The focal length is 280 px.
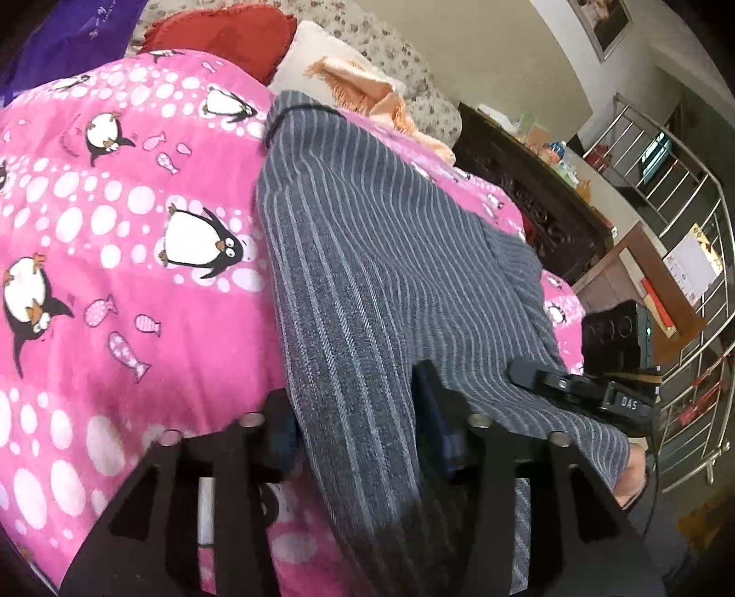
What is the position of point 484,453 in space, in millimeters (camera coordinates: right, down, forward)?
(33, 42, 64)

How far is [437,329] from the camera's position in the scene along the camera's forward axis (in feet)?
0.472

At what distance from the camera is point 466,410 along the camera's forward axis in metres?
0.084

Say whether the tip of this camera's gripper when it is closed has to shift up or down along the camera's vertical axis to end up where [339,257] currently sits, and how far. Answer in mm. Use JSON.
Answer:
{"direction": "up", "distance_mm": 53}

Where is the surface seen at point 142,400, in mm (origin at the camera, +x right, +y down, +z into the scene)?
(-93, 42, 87)

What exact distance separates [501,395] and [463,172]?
659 mm

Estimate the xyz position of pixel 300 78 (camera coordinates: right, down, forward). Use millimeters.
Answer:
(-156, -555, 538)

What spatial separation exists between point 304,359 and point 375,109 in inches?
28.19

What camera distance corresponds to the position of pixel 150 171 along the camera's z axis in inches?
5.43

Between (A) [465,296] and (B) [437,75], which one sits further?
(B) [437,75]

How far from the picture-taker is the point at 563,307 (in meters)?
0.484

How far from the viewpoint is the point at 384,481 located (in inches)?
2.99

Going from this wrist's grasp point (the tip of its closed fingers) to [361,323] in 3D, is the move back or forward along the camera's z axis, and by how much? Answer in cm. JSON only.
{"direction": "back", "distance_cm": 2.6}

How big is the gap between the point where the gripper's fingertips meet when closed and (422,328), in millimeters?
37

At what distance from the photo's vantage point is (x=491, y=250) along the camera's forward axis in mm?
216

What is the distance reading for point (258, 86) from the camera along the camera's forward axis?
9.24 inches

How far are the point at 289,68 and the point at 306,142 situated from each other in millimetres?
625

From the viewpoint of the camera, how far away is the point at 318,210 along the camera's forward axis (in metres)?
0.139

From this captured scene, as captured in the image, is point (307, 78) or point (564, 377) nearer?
point (564, 377)

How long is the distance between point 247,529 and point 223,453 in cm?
2.7

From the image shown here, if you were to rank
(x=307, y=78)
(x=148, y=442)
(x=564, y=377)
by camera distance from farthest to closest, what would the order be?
(x=307, y=78) > (x=564, y=377) > (x=148, y=442)

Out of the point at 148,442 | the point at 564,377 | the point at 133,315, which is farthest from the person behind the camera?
the point at 564,377

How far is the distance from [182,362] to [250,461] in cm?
6.9

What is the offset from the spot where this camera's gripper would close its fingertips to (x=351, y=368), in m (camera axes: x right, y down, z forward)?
(-0.004, -0.012, -0.036)

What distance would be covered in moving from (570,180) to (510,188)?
0.324m

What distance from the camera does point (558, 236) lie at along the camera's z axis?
821mm

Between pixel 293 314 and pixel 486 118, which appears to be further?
pixel 486 118
